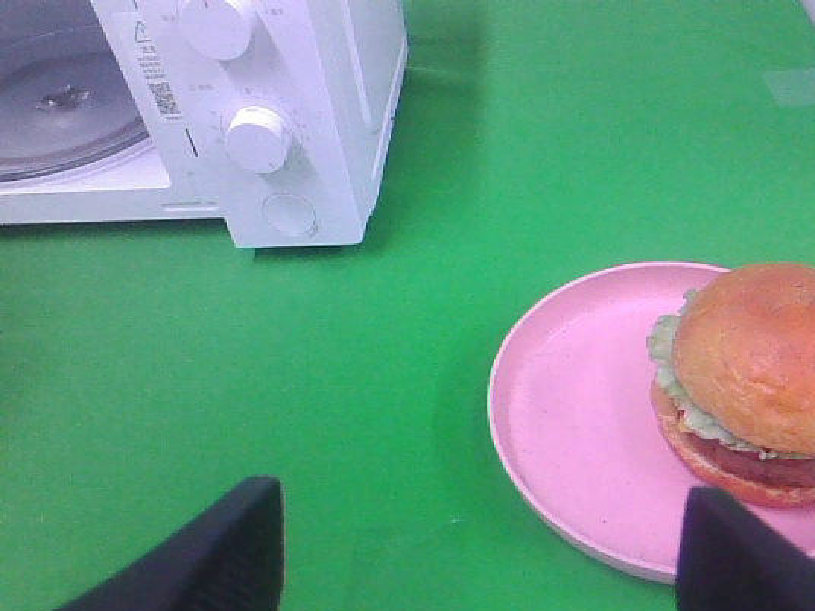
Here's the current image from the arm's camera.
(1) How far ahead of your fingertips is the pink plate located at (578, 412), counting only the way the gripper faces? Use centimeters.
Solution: Something like 28.7 cm.
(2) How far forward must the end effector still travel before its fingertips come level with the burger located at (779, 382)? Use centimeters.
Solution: 20.2 cm ahead.
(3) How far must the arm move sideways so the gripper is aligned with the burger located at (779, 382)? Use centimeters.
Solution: From here, 13.2 cm to the right.
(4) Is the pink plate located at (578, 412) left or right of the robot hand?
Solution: Right, judging by the image.
